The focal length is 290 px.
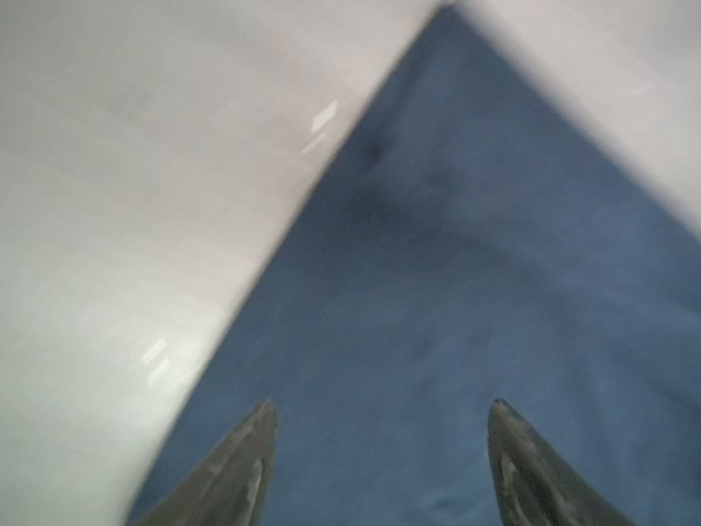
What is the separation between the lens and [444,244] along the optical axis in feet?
0.64

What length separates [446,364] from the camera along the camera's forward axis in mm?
196

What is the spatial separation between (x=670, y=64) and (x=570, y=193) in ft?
0.52

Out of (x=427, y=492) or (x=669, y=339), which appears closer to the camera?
(x=427, y=492)

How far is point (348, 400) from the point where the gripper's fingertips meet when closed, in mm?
96

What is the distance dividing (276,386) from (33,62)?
20.1 cm

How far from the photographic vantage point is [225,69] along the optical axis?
0.569 ft

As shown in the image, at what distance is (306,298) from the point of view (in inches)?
7.20

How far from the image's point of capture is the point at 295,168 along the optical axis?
181mm

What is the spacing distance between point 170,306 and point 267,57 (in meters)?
0.15

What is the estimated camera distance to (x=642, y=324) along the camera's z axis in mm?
224

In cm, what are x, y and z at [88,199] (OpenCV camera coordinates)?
(-13.6, -3.1, 16.4)

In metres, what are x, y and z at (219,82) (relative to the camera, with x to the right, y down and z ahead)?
(-0.075, -0.097, 0.173)

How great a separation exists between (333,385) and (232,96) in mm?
172

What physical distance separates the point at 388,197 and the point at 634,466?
11.21 inches

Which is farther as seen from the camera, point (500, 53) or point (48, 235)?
point (500, 53)

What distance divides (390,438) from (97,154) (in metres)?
0.23

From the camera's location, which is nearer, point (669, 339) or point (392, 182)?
point (392, 182)

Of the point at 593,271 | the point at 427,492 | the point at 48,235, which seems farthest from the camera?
the point at 593,271

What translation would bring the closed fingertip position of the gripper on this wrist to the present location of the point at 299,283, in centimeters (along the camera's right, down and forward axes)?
(-3.7, -3.7, 8.7)

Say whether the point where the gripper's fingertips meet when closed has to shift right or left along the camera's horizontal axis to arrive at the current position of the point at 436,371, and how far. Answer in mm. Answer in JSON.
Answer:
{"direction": "right", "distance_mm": 51}

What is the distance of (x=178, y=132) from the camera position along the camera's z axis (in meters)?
0.17

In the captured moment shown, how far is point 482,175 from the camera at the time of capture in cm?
20.1

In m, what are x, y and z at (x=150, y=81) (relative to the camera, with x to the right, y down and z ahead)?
(-0.108, -0.093, 0.168)

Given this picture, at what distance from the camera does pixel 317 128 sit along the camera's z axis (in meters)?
0.18

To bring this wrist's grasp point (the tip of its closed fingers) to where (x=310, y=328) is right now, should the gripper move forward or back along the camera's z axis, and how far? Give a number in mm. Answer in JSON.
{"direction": "forward", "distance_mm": 88}

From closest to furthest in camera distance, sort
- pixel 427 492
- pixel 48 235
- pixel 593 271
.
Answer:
pixel 48 235 < pixel 427 492 < pixel 593 271
